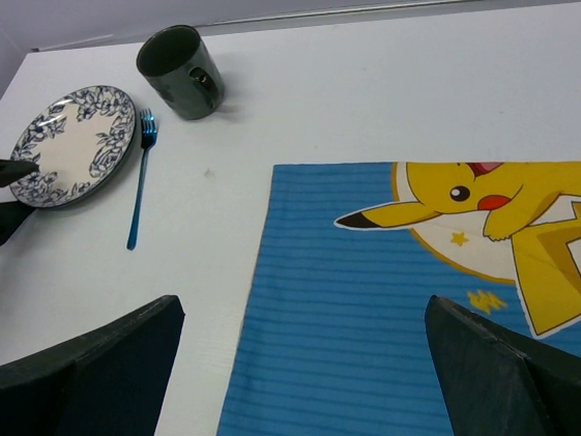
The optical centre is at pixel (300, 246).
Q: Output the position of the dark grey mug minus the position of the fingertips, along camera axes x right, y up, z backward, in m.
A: (-0.150, 0.234, -0.338)
